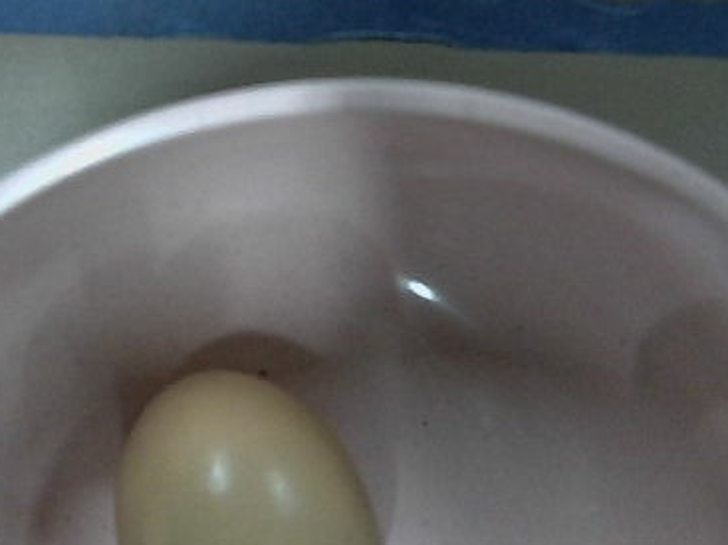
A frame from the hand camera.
* **proximity winner pixel column 151, row 536 vs pixel column 147, row 205:** Pixel column 147, row 205.
* **distance from camera to pixel column 159, row 329:** 0.16 m.
* **depth at pixel column 350, row 171:** 0.13 m.
* **viewer distance to pixel column 332, row 440:** 0.15 m.
* **pixel column 613, row 454 depth:** 0.16 m.
* **pixel column 350, row 171 to pixel column 147, row 205 dist:** 0.03 m.
* **Euclidean pixel column 159, row 329–pixel column 151, row 536:** 0.04 m.
* **Euclidean pixel column 613, row 454–pixel column 332, row 440:** 0.05 m.
